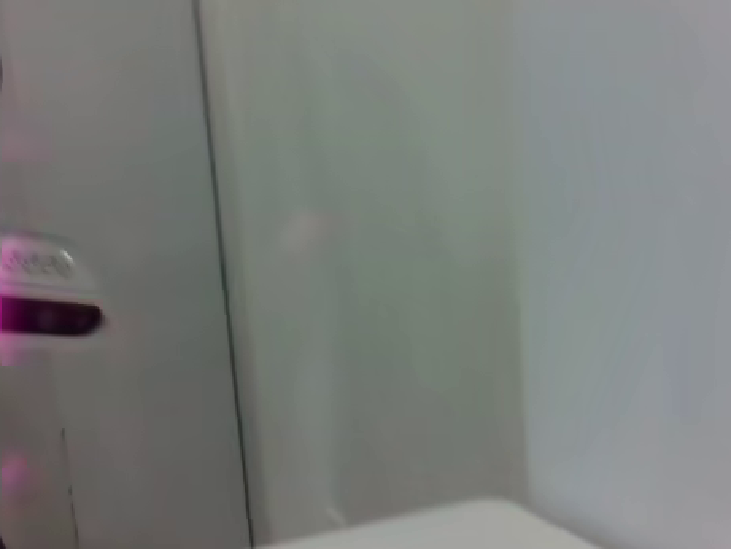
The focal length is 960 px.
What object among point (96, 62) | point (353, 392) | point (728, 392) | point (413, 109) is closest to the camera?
point (728, 392)

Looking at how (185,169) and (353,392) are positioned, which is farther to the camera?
(185,169)

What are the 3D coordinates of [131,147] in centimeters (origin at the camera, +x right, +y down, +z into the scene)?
(-46.3, -25.1, 191.4)

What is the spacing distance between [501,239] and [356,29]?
42.4 centimetres

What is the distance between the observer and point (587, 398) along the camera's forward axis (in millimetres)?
754

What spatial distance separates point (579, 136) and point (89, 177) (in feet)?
4.490

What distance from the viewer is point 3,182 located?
6.135 feet

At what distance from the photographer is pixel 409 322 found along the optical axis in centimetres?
125.4

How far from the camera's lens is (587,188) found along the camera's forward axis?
0.731 m

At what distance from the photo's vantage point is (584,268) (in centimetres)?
74.3

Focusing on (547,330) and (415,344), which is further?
(415,344)

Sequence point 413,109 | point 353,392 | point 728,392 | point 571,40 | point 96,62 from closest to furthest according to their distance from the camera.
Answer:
point 728,392
point 571,40
point 413,109
point 353,392
point 96,62

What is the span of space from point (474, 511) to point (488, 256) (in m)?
0.321

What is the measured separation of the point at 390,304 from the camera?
1.302m

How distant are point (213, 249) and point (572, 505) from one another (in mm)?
1315

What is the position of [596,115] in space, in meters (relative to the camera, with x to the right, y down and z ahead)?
(0.171, -0.117, 0.715)

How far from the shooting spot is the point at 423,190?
3.875 ft

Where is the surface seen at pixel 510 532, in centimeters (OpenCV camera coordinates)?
(12.0, 21.3, 79.4)

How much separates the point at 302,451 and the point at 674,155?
1.147 m

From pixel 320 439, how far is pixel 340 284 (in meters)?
0.306

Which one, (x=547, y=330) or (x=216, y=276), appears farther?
(x=216, y=276)

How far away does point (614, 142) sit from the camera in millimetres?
700

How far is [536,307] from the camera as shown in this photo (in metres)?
0.806
